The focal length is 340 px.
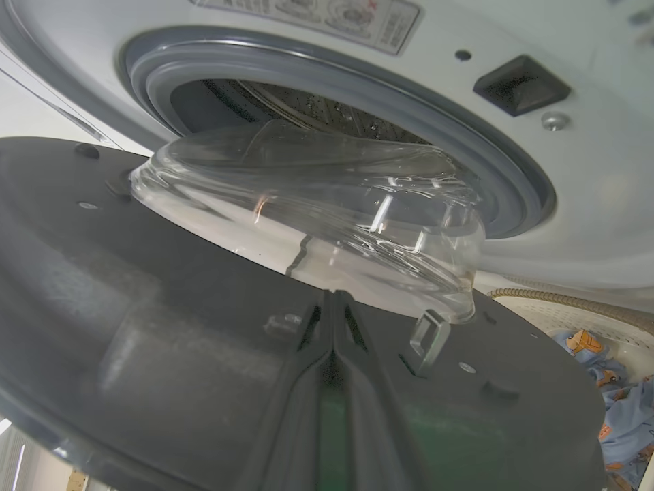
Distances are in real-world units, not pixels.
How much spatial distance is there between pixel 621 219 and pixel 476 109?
10.5 centimetres

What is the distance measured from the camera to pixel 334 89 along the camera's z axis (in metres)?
0.137

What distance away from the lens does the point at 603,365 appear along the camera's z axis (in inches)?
15.52

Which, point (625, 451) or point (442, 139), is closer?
point (442, 139)

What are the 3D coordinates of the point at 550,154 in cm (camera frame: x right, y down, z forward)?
(8.7, -3.5, 13.1)

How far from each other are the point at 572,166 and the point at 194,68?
0.170m

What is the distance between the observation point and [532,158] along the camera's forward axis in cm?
14.0

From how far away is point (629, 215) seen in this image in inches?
6.08

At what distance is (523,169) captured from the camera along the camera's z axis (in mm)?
154

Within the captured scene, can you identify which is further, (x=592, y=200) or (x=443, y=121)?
(x=592, y=200)

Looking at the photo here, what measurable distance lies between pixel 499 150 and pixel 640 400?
1.186 ft

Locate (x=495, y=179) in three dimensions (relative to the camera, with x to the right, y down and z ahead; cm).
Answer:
(8.1, -3.2, 16.2)

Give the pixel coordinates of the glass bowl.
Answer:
(330, 205)

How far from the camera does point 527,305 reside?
18.03 inches

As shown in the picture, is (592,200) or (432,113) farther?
(592,200)

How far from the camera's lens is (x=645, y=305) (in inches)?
12.72

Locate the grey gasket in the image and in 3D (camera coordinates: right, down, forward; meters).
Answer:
[364,89], at (0.014, -0.060, 0.131)

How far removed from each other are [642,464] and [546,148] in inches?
15.53

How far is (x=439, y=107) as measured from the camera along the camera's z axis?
0.418ft
